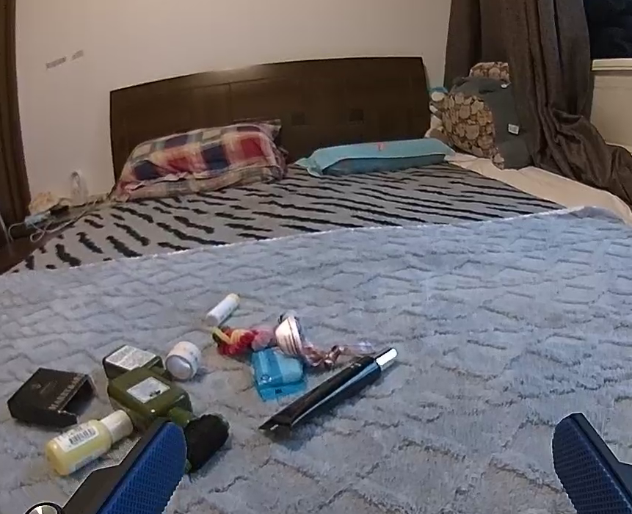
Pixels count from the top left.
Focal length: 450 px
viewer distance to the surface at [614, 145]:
122.2 cm
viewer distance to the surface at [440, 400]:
34.0 cm
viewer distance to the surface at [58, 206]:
195.0 cm
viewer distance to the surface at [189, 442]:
29.9 cm
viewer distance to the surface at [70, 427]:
35.6 cm
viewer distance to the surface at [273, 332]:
45.4 cm
